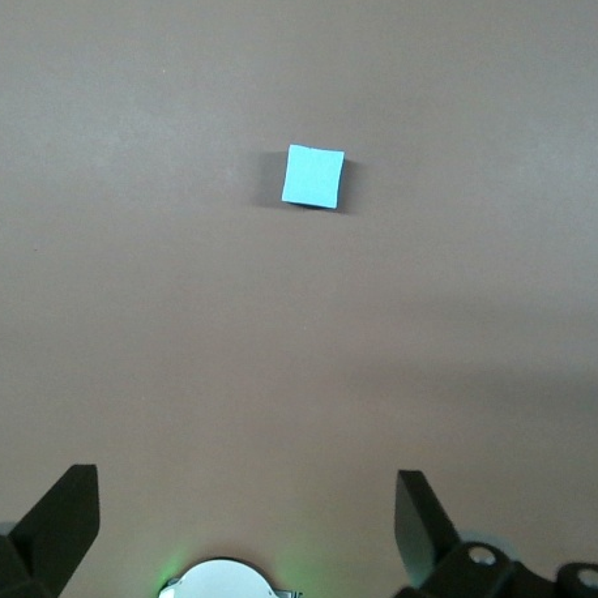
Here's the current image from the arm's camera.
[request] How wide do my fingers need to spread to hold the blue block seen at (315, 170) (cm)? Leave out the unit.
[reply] 5.6
